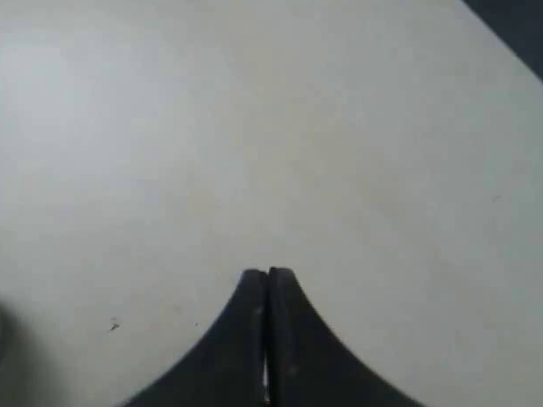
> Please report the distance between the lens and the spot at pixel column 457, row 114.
33.8 centimetres.
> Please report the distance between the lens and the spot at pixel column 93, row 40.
33.6 centimetres.
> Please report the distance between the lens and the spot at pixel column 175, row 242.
30.4 centimetres.
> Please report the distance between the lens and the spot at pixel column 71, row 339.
28.7 centimetres.
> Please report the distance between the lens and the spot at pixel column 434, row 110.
33.8 centimetres.
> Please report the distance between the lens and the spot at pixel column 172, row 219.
30.7 centimetres.
